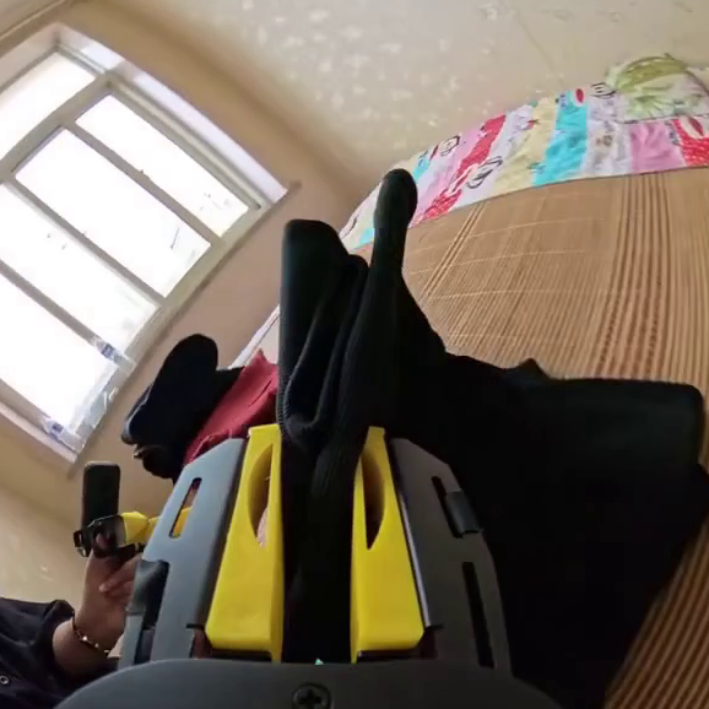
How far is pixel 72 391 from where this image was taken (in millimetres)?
1382

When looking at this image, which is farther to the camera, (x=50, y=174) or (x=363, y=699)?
(x=50, y=174)

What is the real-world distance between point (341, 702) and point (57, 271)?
2.066 meters

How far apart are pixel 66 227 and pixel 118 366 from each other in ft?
2.690

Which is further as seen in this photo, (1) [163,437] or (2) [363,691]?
(1) [163,437]

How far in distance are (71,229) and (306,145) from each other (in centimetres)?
135.8

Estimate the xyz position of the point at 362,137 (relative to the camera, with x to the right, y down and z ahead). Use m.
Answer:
(0.070, -1.139, 1.665)

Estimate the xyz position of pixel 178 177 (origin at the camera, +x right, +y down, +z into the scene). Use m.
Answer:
(-0.968, -1.089, 1.751)

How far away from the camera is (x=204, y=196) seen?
1.832 metres

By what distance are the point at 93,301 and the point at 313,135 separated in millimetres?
1477

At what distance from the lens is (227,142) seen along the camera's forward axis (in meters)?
1.711

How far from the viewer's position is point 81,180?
1.431 m

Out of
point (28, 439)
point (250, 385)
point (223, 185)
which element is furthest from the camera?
point (223, 185)

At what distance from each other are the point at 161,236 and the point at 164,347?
2.106 feet

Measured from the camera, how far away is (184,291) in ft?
5.476

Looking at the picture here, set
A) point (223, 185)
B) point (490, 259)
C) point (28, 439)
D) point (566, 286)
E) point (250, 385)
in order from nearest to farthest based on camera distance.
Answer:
point (566, 286)
point (490, 259)
point (250, 385)
point (28, 439)
point (223, 185)

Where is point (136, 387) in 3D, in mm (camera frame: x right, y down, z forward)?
(-1083, 119, 1500)

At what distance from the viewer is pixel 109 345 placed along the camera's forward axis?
147.6 centimetres

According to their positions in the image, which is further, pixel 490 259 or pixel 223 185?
pixel 223 185

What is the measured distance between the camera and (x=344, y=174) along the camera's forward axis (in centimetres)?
193.7

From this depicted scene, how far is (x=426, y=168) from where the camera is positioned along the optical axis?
130.9 centimetres

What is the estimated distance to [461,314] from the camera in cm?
53.9

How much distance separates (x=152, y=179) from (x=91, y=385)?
3.974 feet
